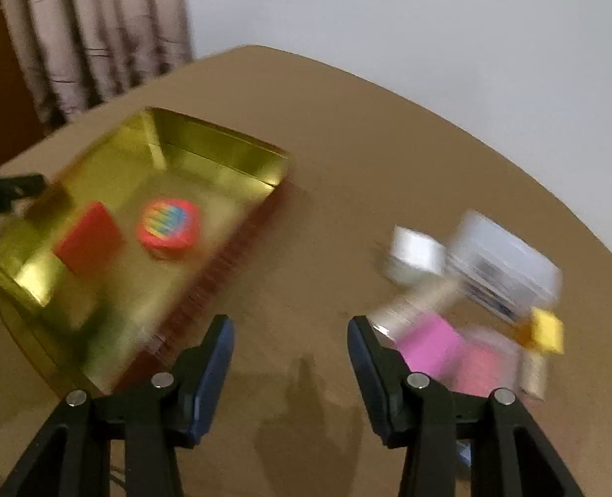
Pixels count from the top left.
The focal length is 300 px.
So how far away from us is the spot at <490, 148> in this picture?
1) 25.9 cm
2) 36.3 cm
2)
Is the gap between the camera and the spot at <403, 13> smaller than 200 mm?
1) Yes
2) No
2)
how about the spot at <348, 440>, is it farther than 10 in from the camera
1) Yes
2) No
2)
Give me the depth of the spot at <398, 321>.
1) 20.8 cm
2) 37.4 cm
1)
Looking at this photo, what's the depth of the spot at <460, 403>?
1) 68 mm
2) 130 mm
1)
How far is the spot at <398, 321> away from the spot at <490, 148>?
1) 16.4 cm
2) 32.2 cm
2)
